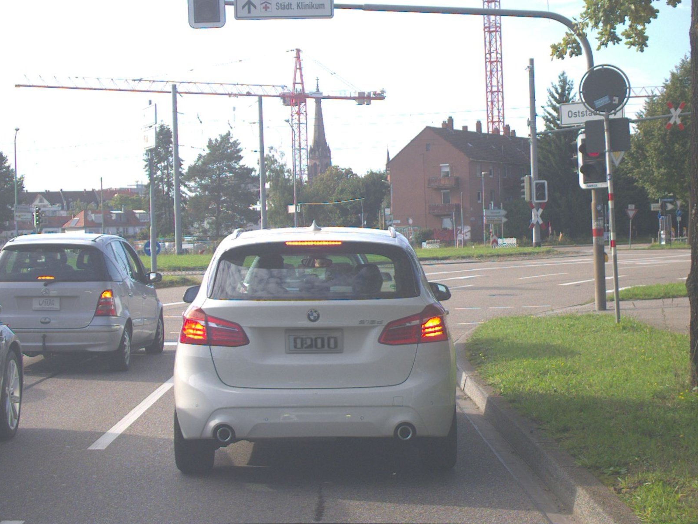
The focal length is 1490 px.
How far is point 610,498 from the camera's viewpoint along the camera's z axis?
785 cm

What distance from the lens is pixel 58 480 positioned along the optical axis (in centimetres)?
943

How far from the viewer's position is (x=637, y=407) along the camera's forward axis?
11089 mm

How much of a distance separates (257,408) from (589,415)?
314 cm

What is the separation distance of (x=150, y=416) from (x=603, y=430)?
4308 mm

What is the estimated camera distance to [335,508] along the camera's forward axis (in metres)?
8.48

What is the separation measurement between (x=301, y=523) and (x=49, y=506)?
5.07 ft

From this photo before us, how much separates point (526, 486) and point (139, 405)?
5.21 m

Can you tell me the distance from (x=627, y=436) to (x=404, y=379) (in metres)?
1.75

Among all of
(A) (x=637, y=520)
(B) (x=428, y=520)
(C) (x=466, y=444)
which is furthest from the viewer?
(C) (x=466, y=444)

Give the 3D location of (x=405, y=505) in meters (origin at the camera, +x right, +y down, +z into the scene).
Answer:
(0.32, 1.38, 8.54)

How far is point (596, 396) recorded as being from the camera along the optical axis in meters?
11.8

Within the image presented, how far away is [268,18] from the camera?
86.6 ft

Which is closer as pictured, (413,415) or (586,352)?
(413,415)

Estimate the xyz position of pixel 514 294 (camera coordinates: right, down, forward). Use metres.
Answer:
(3.76, 0.75, 34.05)

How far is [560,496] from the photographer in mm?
8760

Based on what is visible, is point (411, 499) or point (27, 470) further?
point (27, 470)

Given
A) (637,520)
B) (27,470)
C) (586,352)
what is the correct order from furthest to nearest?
(586,352), (27,470), (637,520)

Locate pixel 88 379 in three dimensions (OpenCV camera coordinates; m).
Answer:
(-2.81, 1.25, 16.08)

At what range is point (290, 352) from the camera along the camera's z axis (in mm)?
8939

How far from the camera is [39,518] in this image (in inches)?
322

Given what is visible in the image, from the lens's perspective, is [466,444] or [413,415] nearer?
[413,415]

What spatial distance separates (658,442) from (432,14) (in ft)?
58.7
